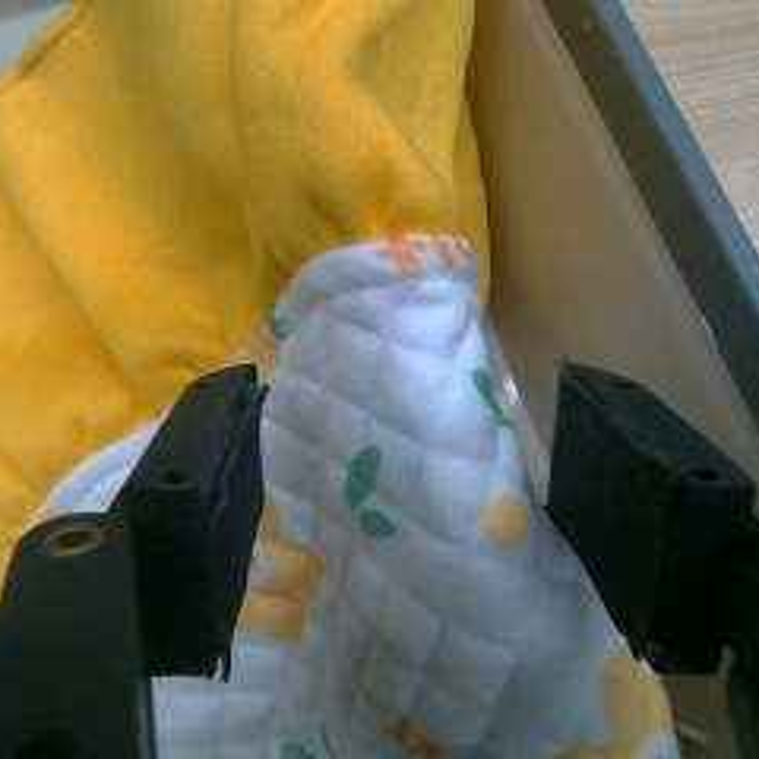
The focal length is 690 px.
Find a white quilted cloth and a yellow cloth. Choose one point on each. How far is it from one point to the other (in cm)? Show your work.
White quilted cloth: at (428, 643), depth ≈ 9.8 cm
Yellow cloth: at (213, 137), depth ≈ 10.8 cm
Difference across the image ≈ 8.3 cm
Depth difference = 10.8 − 9.8 = 1.0 cm
Distance = √(difference across the image² + depth difference²) = √(8.3² + 1.0²) = 8.4 cm
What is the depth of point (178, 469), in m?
0.074
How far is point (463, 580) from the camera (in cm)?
9.3
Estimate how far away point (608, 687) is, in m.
0.093
